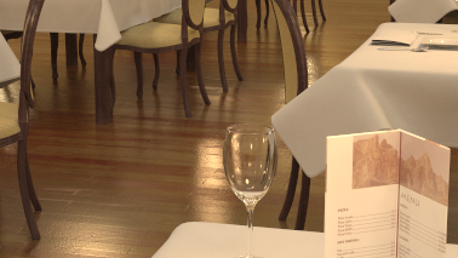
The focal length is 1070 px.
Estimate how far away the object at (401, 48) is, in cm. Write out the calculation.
Opposite edges: (376, 48), (427, 49)
True size ≈ 18.0 cm
Size in the image = √((427 - 376)² + (49 - 48)²) = 51 px
Distance = focal length × true size / size in the image = 1070 × 18.0 / 51 = 377.6 cm
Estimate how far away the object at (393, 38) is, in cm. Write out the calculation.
Opposite edges: (371, 38), (416, 38)
True size ≈ 16.8 cm
Size in the image = 416 - 371 = 45 px
Distance = focal length × true size / size in the image = 1070 × 16.8 / 45 = 399.5 cm
